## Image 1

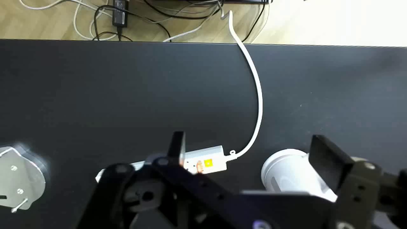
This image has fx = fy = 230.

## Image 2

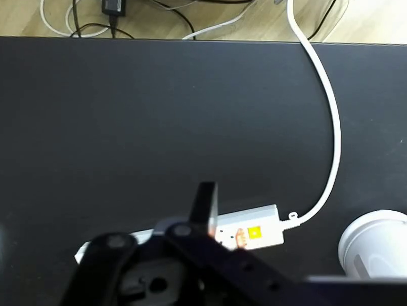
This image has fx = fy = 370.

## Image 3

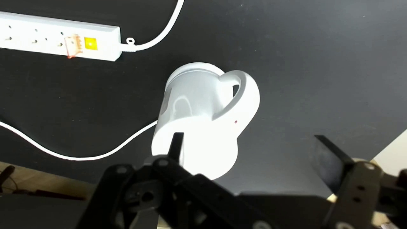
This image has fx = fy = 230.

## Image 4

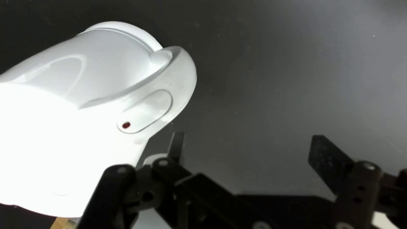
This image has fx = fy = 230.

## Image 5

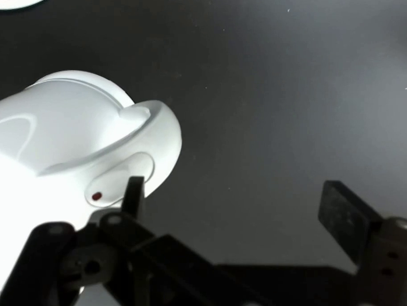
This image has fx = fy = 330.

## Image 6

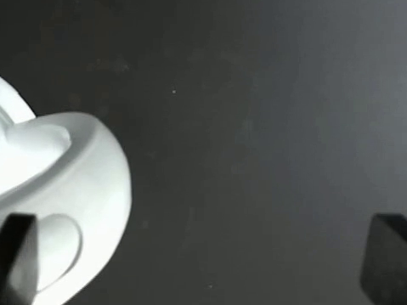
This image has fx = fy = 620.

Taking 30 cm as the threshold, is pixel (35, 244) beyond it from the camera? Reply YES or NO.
NO

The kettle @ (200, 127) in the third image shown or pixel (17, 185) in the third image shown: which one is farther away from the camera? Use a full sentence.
Of the kettle @ (200, 127) in the third image shown and pixel (17, 185) in the third image shown, the camera is farther from pixel (17, 185) in the third image shown.

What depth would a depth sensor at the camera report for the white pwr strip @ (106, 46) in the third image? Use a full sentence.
The distance from the camera to the white pwr strip @ (106, 46) in the third image comes out to 39.0 cm.

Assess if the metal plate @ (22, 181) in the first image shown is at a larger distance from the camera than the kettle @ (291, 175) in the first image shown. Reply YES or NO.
YES

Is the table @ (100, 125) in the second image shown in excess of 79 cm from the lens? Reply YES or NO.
NO

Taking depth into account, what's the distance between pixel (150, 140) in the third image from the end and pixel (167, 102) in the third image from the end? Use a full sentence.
Taking depth into account, pixel (150, 140) in the third image from the end and pixel (167, 102) in the third image from the end are 23.6 cm apart.

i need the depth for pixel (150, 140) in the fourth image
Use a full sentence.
The distance between the lens and pixel (150, 140) in the fourth image is 38.2 cm.

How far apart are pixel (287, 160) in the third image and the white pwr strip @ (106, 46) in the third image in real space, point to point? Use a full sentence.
Between pixel (287, 160) in the third image and the white pwr strip @ (106, 46) in the third image, the distance is 48.1 cm.

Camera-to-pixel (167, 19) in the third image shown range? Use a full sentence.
The camera depth at pixel (167, 19) in the third image shown is 39.7 cm.

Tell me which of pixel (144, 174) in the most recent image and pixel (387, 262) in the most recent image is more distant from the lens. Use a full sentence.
Comparing how far pixel (144, 174) in the most recent image and pixel (387, 262) in the most recent image are from the camera, the farther is pixel (144, 174) in the most recent image.

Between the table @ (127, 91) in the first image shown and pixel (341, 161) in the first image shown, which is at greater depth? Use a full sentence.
Comparing pixel (341, 161) in the first image shown and the table @ (127, 91) in the first image shown, the more distant object is the table @ (127, 91) in the first image shown.

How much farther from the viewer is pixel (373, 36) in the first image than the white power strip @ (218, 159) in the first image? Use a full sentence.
From the camera, pixel (373, 36) in the first image is more distant than the white power strip @ (218, 159) in the first image by 85.2 cm.

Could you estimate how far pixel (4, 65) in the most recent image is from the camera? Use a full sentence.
Pixel (4, 65) in the most recent image lies at roughly 30.4 cm from the camera.

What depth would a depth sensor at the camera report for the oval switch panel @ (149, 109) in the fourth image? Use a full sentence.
Looking through the camera, the oval switch panel @ (149, 109) in the fourth image is about 15.3 cm away.

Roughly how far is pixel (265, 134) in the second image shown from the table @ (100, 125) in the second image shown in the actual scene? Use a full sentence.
A string stretched from pixel (265, 134) in the second image shown to the table @ (100, 125) in the second image shown would measure 24.2 cm.

